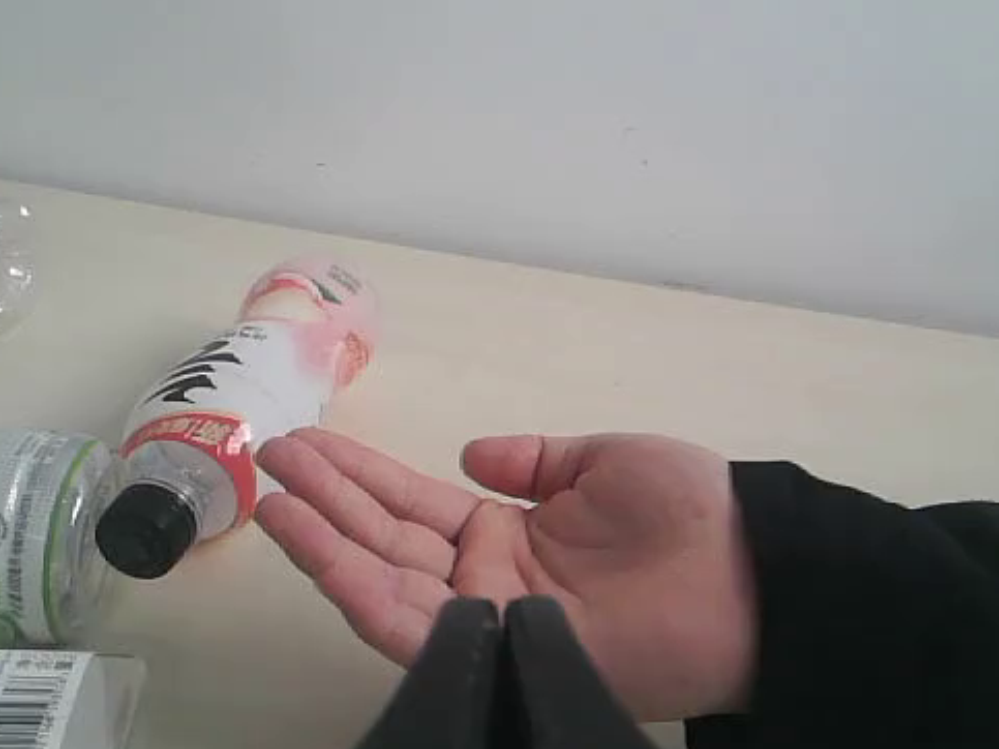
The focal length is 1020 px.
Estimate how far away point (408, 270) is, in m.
0.64
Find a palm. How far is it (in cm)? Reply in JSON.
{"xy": [629, 536], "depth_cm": 26.3}
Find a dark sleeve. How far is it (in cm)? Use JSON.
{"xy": [960, 671], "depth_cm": 23.8}
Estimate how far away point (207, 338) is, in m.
0.54
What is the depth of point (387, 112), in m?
0.62
